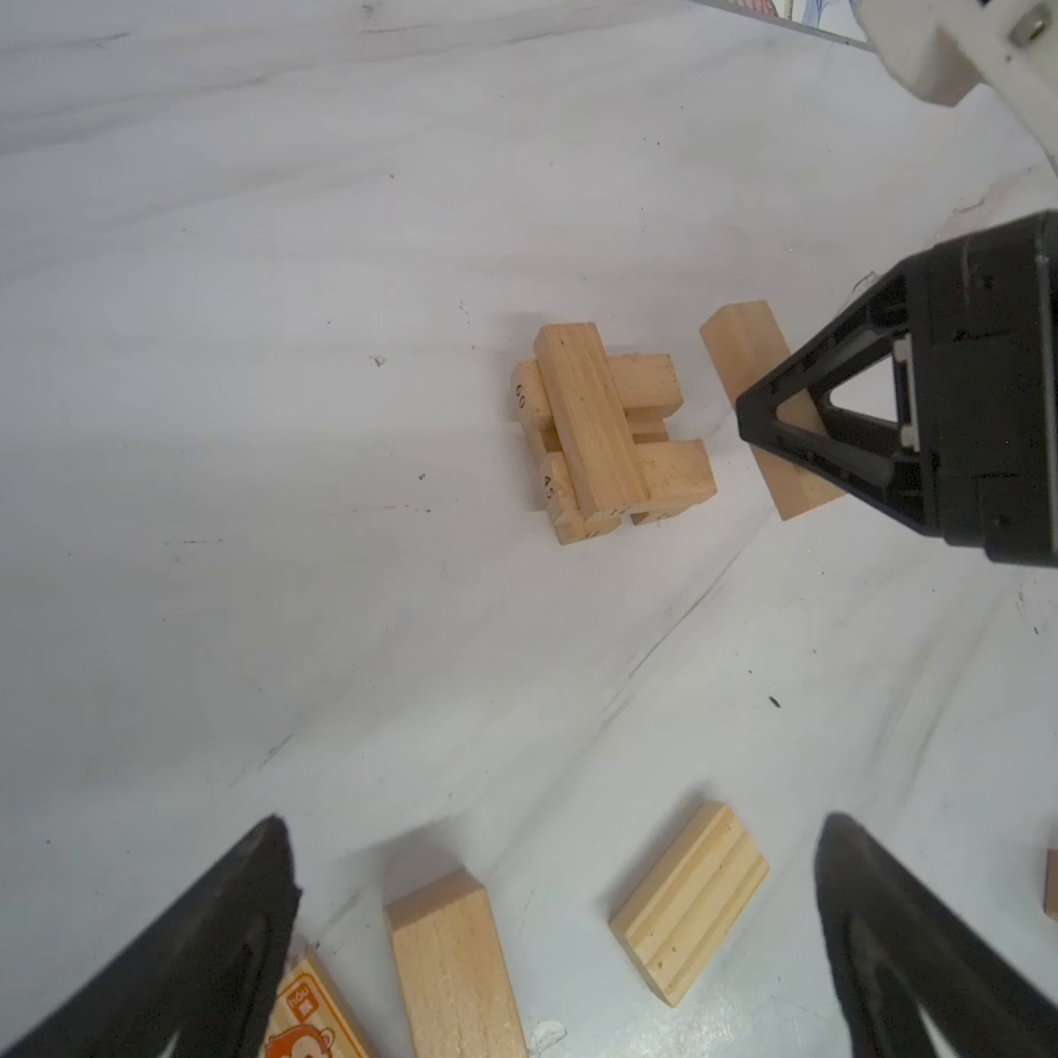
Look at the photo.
If the arm swaps the places of the orange-print block at <307, 1017> and the ridged block at <690, 902>, which way does the orange-print block at <307, 1017> travel in the image, left or right? Answer: Right
If the ridged block at <690, 902> is the target, which direction of camera turn would worsen the aim, left or right? Answer: Left
